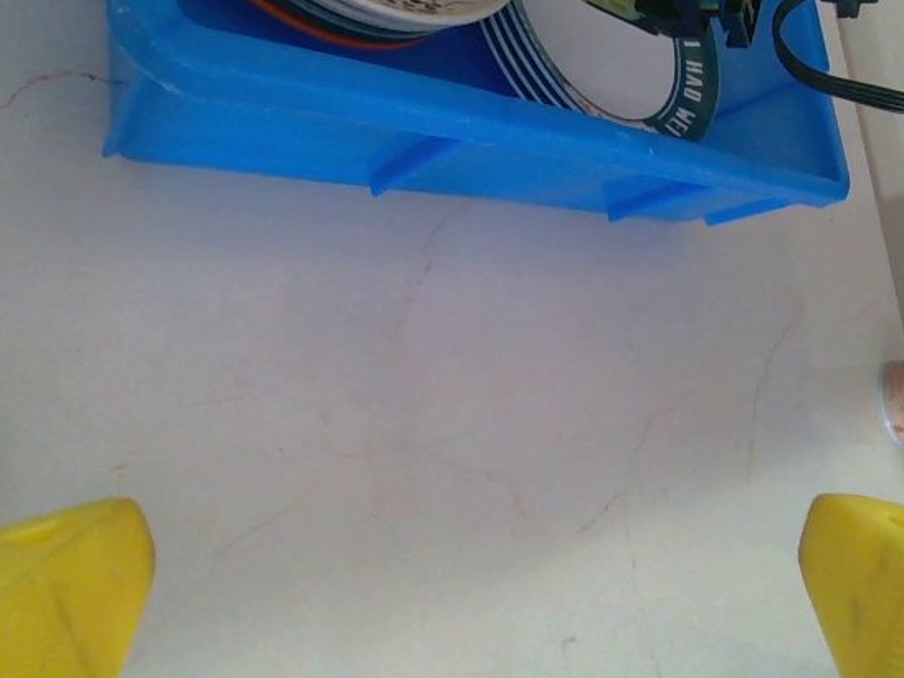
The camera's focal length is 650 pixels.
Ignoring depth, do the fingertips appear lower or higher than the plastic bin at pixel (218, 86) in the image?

Lower.

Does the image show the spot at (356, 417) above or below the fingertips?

Above.

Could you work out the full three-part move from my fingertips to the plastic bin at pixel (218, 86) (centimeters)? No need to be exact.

6cm to the left / 5cm up / 8cm forward.

